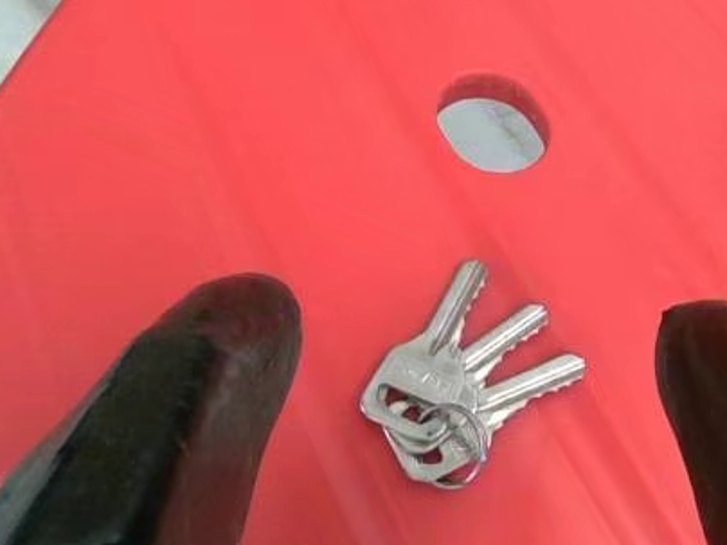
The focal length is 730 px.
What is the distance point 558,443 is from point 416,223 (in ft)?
0.210

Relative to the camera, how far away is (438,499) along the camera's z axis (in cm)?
14.9

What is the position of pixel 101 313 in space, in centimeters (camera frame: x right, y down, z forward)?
(-6.1, 1.0, 17.4)

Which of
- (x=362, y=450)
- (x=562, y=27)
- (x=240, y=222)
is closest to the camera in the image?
(x=362, y=450)

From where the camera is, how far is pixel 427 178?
189mm

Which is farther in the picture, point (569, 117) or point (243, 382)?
point (569, 117)

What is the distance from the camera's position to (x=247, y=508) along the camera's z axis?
8.5 cm

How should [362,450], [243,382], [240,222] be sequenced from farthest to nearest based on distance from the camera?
[240,222] → [362,450] → [243,382]

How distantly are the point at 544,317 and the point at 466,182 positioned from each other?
0.044 meters

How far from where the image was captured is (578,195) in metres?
0.188

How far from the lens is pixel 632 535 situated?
0.145 metres

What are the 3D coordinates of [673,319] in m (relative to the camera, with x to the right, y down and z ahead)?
(0.043, 0.007, 0.097)

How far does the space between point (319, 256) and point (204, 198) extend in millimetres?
34

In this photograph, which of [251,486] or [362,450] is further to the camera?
[362,450]

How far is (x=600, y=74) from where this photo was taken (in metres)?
0.207

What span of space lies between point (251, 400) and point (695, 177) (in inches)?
6.21

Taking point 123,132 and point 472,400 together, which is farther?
point 123,132

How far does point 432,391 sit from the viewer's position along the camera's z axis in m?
0.155

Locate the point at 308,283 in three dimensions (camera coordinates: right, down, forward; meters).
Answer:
(-0.013, 0.003, 0.175)

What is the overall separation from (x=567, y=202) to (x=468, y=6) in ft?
0.235

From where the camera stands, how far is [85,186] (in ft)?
0.626

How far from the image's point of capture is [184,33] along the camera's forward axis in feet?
0.698

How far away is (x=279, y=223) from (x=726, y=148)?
0.126 m
